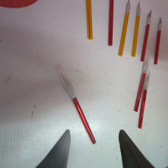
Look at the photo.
Measured along the approach axis, the fingertips are short of the cap at (66, 81) by 0.076 m.
Aiming the tool tip at the cap at (66, 81) without moving forward requires 0.046 m to the left and 0.020 m up.
The gripper's remaining advance to be level with the lone knife at (80, 115) is 0.057 m.
